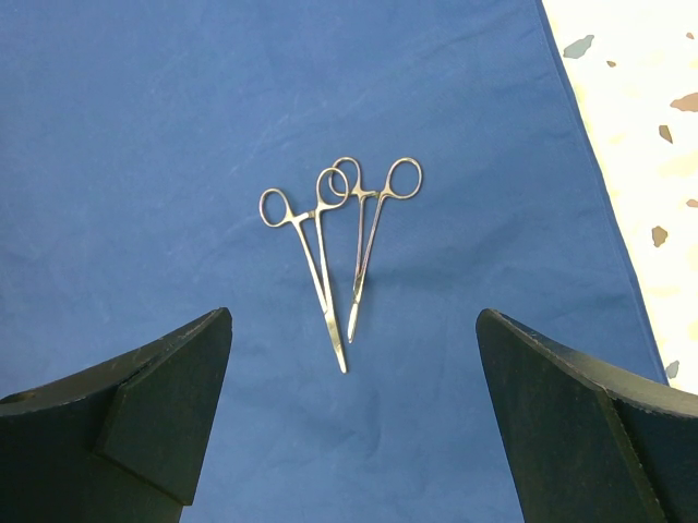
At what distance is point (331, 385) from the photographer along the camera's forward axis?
0.30 metres

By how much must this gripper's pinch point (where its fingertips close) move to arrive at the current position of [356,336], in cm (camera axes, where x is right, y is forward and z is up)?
(0.0, 14.2, -2.8)

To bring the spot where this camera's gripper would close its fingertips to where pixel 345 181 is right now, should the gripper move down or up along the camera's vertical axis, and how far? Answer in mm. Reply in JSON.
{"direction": "up", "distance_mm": 78}

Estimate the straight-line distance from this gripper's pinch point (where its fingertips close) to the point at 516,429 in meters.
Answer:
0.06

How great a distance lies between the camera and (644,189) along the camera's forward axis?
0.823 feet

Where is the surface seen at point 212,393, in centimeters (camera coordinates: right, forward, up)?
(-4.4, 13.0, -3.8)

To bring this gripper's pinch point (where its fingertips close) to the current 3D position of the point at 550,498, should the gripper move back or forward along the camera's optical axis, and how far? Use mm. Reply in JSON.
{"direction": "back", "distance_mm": 54}

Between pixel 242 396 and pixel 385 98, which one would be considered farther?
pixel 242 396

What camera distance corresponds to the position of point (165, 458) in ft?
0.33

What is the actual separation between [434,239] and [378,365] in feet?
0.30

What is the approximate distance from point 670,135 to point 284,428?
30.9cm

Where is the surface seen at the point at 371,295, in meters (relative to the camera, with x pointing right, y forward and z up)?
(0.009, 0.290, -0.019)

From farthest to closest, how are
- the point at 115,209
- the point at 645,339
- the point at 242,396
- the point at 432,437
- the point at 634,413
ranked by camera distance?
the point at 115,209 → the point at 242,396 → the point at 432,437 → the point at 645,339 → the point at 634,413

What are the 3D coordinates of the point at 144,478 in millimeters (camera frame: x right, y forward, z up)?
(-45, 90, -45)

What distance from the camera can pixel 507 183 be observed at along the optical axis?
0.27 metres

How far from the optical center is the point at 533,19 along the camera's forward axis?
0.858 feet

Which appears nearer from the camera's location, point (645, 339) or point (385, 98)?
point (645, 339)

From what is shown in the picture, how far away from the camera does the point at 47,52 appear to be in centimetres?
38.4

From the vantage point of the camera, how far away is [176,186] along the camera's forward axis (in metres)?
0.34

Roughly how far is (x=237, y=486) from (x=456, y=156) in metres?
0.28

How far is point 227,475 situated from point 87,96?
33.8 centimetres

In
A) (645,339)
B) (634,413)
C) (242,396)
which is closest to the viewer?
(634,413)

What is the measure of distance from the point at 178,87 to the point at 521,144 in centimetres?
26.7

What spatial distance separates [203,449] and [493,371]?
90mm

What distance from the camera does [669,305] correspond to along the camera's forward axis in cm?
24.6

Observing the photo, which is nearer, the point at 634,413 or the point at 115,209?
the point at 634,413

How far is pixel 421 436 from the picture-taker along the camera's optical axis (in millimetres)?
278
